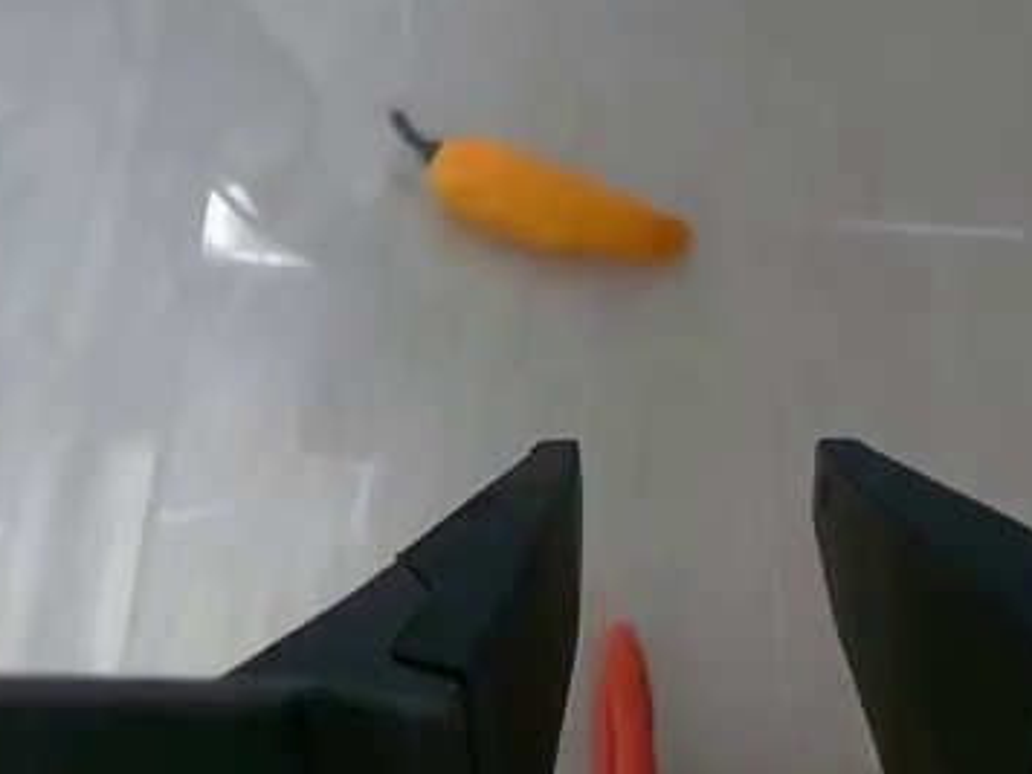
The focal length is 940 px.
(1) How wide is the orange fruit @ <552, 201> from the gripper's point of view (centimetres)? Digits only.
Solution: 1.7
(2) distance from the orange fruit @ <552, 201> to the thin orange-red stick @ <624, 729> (centimetres)? Digits only.
Solution: 9.8
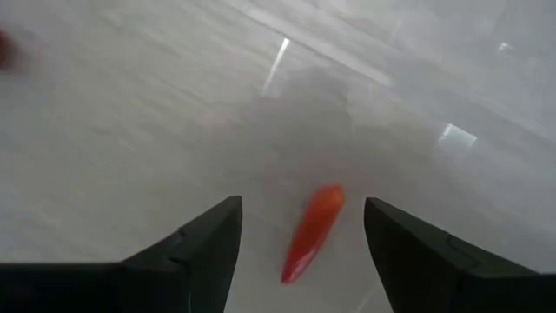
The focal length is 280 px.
(3) How wide is the orange-red stick @ <312, 230> from the gripper's point of view (centimetres)? Digits only.
Solution: 1.4
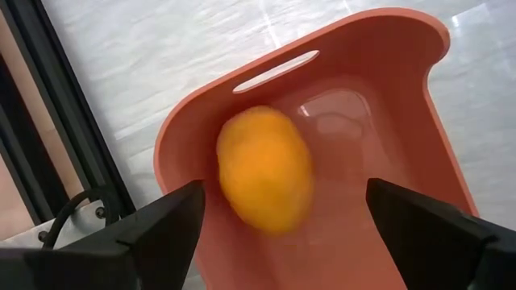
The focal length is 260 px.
(4) How wide is the orange oval fruit @ <264, 168> from the gripper's point of view (centimetres)? Digits only.
Solution: 5.7
